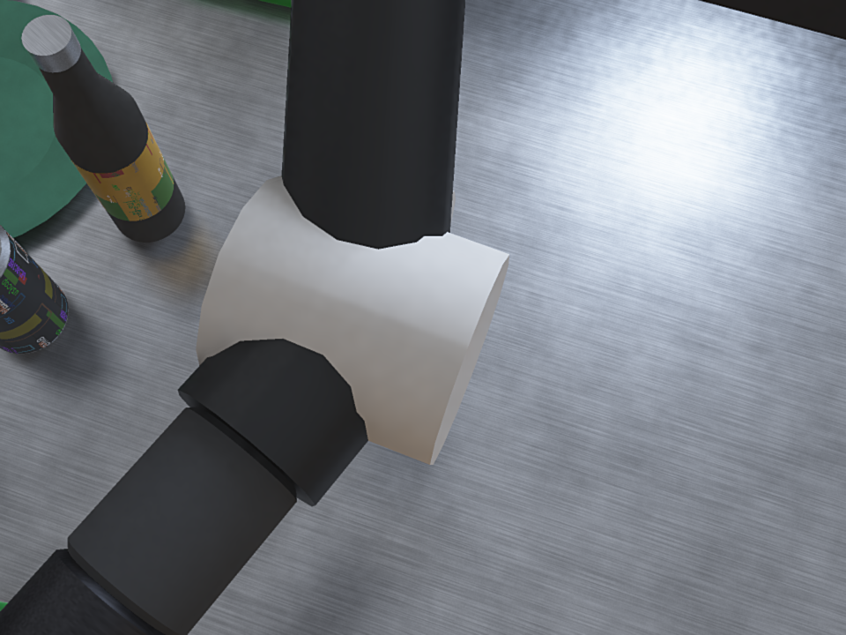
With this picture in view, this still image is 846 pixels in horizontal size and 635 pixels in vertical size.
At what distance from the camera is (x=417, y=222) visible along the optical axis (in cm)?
35.3

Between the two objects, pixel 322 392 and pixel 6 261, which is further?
pixel 6 261

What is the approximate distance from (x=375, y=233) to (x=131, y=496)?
0.426 ft

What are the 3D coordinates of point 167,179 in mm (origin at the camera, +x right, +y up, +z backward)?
(-200, 108, -723)

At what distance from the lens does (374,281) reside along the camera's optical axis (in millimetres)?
340

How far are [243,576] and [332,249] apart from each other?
0.403 metres

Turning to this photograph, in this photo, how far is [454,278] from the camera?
13.48 inches

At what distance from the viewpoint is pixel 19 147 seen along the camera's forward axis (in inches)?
31.20

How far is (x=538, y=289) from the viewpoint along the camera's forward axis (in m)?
0.753

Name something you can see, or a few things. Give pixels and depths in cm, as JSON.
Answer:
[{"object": "bottle", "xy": [105, 136], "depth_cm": 62.8}]

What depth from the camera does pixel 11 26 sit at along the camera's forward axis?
2.716 feet

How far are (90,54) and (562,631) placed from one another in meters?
0.624

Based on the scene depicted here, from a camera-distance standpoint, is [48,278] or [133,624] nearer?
[133,624]

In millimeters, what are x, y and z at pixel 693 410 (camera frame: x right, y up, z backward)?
(211, -73, -718)

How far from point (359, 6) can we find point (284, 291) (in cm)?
10.9

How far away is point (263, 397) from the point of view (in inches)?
13.12

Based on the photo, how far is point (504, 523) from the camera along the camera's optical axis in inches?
27.04
